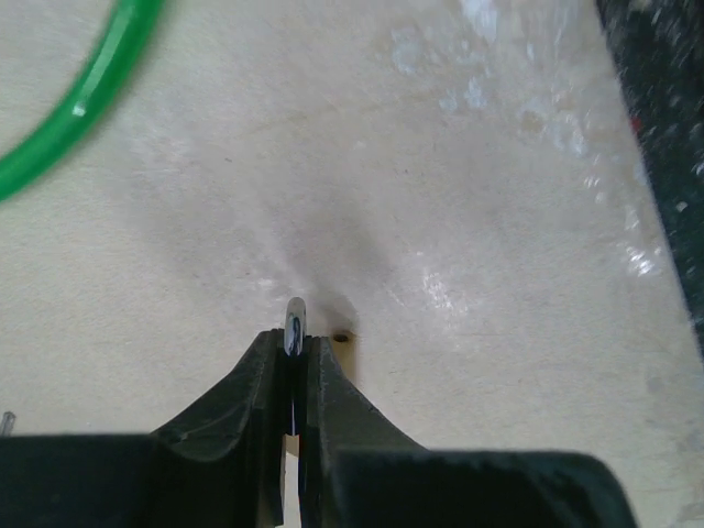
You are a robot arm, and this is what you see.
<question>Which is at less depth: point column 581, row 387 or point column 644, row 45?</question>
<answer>point column 644, row 45</answer>
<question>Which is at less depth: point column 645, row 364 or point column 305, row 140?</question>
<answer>point column 305, row 140</answer>
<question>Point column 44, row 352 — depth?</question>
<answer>~18.8 cm</answer>
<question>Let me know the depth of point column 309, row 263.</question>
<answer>~17.1 cm</answer>
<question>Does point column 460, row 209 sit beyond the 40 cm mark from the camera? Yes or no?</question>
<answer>no</answer>
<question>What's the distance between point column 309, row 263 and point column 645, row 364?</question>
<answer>~13.4 cm</answer>
